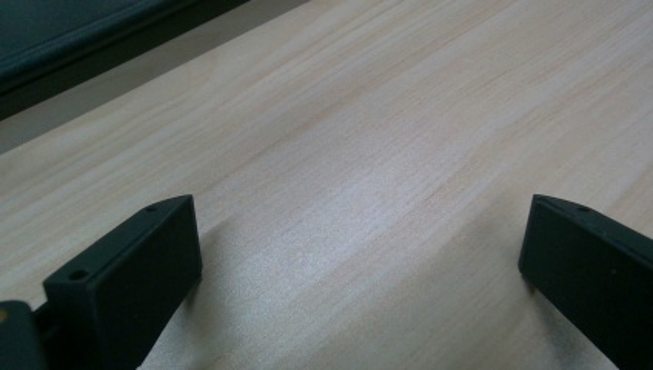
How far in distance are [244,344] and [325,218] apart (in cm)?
4.5

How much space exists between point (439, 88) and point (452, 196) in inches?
1.83

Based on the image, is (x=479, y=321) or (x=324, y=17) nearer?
(x=479, y=321)

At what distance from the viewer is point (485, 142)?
12.2cm

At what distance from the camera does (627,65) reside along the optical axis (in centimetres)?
13.6

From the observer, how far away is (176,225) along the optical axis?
75 mm

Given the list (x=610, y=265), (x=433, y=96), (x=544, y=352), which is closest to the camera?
(x=610, y=265)

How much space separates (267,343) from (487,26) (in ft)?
0.50

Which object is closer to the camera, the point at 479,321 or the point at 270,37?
the point at 479,321

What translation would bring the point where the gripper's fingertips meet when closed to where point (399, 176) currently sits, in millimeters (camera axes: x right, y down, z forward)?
(16, -11, 3)

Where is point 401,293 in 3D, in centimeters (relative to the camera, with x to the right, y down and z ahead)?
(2.2, 3.3, 10.1)

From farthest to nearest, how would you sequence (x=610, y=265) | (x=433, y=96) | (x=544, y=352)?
1. (x=433, y=96)
2. (x=544, y=352)
3. (x=610, y=265)

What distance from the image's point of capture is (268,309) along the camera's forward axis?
10.0 cm

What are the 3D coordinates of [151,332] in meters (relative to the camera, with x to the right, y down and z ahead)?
(-0.036, 0.030, 0.068)

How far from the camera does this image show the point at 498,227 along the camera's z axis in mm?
108

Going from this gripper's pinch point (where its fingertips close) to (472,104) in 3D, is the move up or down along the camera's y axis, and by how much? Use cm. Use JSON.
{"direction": "up", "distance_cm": 3.9}

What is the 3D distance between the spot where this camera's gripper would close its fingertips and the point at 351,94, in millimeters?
45

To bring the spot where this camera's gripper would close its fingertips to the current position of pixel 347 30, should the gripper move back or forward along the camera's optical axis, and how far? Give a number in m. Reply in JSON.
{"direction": "forward", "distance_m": 0.034}

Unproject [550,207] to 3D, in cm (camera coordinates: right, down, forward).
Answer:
(5.4, 0.5, 7.9)

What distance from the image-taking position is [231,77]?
0.449ft

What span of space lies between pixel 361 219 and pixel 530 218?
48 millimetres

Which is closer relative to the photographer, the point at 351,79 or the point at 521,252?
the point at 521,252

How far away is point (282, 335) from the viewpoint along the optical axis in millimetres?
96

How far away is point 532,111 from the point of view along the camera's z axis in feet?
0.42

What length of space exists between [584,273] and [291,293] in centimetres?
7.4

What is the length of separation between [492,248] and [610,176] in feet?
0.17

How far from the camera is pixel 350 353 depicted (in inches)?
3.70
